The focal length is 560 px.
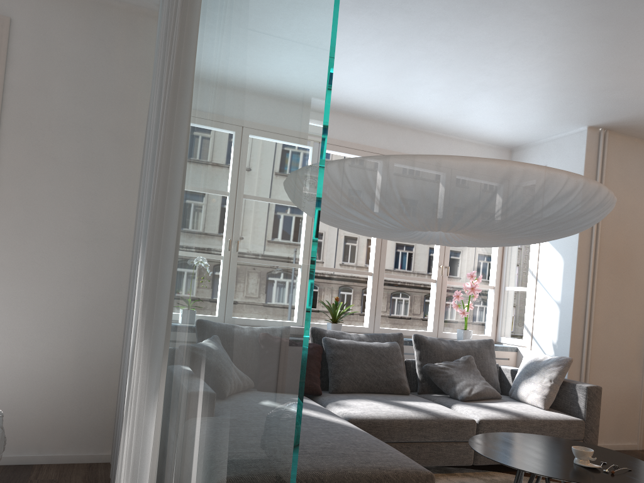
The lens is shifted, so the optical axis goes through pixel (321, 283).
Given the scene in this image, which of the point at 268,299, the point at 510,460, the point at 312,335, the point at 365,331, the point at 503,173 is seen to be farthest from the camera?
the point at 365,331

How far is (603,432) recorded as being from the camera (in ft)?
16.0

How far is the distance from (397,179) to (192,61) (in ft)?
2.62

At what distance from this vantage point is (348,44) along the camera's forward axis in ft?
12.0

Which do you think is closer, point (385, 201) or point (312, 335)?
point (385, 201)

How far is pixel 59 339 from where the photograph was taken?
3.28m

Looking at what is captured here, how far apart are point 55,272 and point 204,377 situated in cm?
222

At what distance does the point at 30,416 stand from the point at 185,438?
6.74 feet

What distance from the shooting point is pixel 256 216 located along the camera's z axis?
112cm

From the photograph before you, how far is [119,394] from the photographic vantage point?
292 centimetres

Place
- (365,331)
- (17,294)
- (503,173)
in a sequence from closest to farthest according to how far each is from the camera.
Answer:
(503,173) < (17,294) < (365,331)

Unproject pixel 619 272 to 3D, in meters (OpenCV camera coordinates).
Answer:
(2.64, -0.10, 4.94)

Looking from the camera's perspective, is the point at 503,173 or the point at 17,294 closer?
the point at 503,173

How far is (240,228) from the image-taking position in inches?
49.0

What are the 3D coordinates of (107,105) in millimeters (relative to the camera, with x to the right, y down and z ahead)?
(-1299, -1077, 3365)

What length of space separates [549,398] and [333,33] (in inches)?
156

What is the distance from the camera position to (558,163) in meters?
5.06

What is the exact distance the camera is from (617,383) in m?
4.95

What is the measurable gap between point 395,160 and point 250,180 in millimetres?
887

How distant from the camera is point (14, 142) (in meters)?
3.19

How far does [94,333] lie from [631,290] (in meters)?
4.47

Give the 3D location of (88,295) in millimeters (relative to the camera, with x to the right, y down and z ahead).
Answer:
(-1399, 75, 3339)

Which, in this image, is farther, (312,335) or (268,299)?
(312,335)
